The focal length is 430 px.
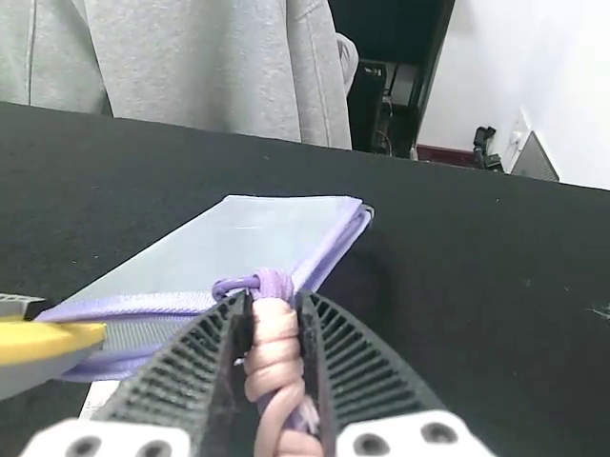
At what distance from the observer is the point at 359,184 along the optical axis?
1.433 ft

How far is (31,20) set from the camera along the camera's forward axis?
26.78 inches

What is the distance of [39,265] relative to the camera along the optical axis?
0.348 m

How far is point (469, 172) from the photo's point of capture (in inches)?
18.01

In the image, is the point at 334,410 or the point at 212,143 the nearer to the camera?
the point at 334,410

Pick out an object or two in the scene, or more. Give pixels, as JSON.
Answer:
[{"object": "pink-and-purple pull cord", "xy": [271, 358]}]

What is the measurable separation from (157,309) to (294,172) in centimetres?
29.3

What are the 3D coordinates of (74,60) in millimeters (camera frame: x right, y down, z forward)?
(-399, -282, 721)

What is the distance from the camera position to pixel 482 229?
385 mm

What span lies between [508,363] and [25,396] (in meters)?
0.301

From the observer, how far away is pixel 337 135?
69.7 centimetres

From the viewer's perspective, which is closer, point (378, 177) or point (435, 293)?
point (435, 293)

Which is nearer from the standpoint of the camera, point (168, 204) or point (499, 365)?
point (499, 365)

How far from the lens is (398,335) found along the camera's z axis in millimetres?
295

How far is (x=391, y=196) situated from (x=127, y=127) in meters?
0.341

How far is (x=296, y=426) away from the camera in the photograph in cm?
12.0

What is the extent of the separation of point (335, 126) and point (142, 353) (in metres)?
0.566

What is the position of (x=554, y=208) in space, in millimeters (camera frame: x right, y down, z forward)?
(231, -20, 413)
